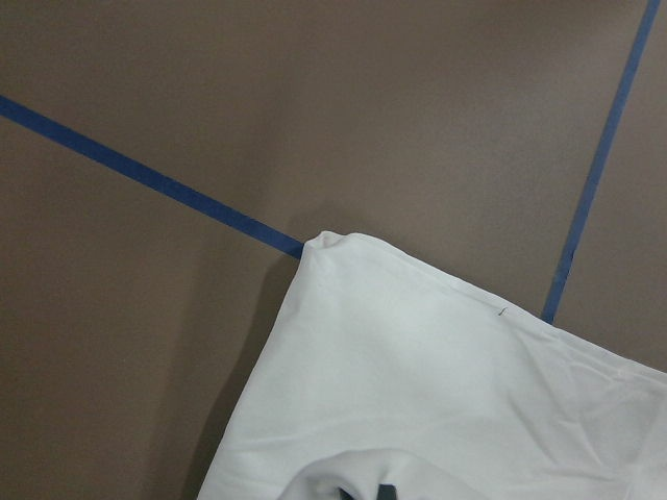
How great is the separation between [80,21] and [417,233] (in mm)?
231

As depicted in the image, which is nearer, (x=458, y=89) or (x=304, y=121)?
(x=304, y=121)

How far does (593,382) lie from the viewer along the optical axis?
1.071 feet

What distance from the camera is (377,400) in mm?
283

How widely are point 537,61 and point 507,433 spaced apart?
0.835ft

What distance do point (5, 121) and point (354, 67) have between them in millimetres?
201

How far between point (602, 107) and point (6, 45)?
385 millimetres

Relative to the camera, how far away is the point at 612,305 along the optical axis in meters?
0.34

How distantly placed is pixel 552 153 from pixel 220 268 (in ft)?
0.79

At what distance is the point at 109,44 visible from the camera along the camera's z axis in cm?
27.3

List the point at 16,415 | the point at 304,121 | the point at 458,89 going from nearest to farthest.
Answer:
1. the point at 16,415
2. the point at 304,121
3. the point at 458,89

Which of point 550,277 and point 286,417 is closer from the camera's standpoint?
point 286,417

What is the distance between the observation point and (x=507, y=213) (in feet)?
1.06

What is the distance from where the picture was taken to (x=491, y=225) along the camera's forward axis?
1.052 ft

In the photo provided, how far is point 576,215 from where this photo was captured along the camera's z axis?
1.110 feet

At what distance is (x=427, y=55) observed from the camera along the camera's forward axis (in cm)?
32.1

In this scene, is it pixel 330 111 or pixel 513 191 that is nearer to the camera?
pixel 330 111

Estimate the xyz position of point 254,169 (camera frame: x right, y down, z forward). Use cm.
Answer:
(-4.7, -4.9, 28.6)

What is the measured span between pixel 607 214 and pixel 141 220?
1.020 ft

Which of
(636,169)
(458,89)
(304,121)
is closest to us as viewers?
(304,121)

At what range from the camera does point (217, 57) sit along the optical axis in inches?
11.30

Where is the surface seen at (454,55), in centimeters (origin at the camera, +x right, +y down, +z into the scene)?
(8.1, -13.2, 32.5)

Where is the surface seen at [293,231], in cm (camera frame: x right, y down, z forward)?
(-2.4, -1.3, 28.9)
